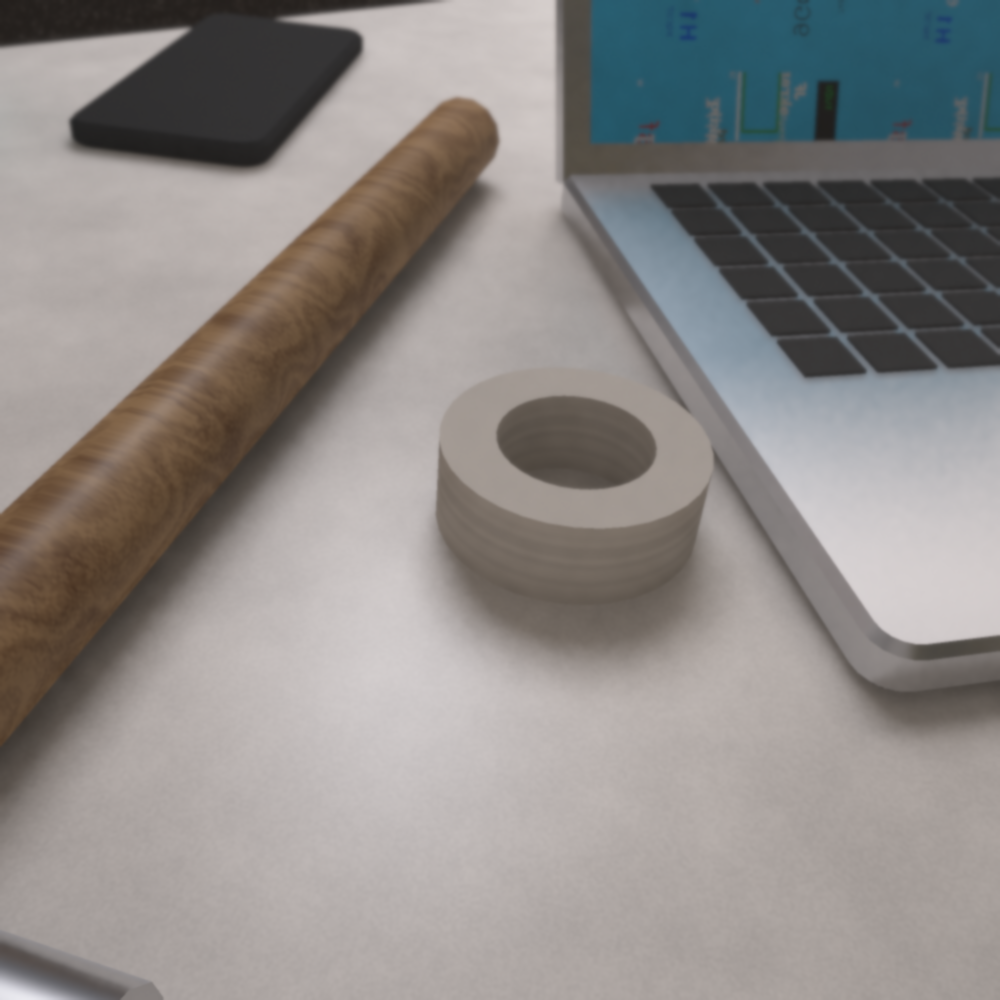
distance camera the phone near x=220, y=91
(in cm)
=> 38.9 cm
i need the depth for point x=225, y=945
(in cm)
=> 14.9 cm
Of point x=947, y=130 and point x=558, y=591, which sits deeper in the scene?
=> Point x=947, y=130
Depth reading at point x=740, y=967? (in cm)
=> 15.2 cm
